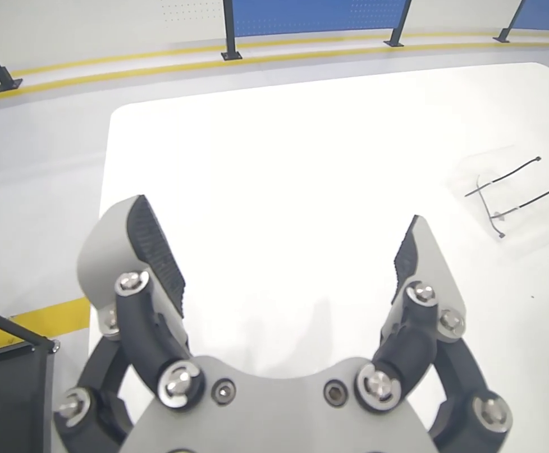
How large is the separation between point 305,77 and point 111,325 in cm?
197.3

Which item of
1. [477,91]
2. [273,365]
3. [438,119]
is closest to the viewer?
[273,365]

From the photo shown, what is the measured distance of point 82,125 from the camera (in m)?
1.404

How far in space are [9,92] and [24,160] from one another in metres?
0.713

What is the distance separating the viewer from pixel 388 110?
1.385 feet

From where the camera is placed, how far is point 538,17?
2.202m

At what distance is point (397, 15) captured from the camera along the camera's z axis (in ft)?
6.420

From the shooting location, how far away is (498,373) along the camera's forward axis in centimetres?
19.7

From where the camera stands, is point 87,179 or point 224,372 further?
point 87,179

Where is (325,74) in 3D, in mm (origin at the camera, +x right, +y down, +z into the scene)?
(356, -1053, 1765)

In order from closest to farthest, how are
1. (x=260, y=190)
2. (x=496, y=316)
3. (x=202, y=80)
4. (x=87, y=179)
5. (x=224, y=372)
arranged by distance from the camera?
(x=224, y=372), (x=496, y=316), (x=260, y=190), (x=87, y=179), (x=202, y=80)

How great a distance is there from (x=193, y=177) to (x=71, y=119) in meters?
1.630

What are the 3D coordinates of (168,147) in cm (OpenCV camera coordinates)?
(-13.9, -10.3, 34.3)

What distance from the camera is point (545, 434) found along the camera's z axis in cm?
17.1

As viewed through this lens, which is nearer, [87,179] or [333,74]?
[87,179]

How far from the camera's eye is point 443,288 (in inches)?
3.47

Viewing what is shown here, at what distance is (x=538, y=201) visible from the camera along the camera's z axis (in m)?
0.310

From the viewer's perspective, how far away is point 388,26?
2.015 meters

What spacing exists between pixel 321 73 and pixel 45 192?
69.23 inches

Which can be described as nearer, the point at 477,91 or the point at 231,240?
the point at 231,240

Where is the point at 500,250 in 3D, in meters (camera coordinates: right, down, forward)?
(0.231, 0.026, 0.265)

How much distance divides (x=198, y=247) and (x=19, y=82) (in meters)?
2.205

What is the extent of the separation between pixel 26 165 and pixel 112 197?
142.7 cm
